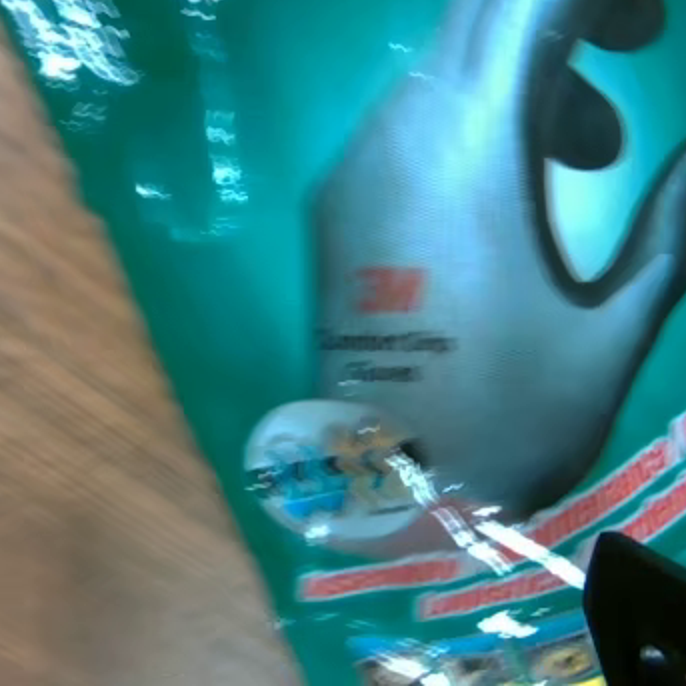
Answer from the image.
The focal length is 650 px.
Q1. In the wrist camera image, what side-to-side and up-down translation aligns the tool tip with the packet at [443, 173] in centimetres?
A1. 3.3 cm to the right / 4.5 cm up

Q2. How far must you still advance to be level with the packet at [443, 173] in centimetres?
A2. 5.7 cm

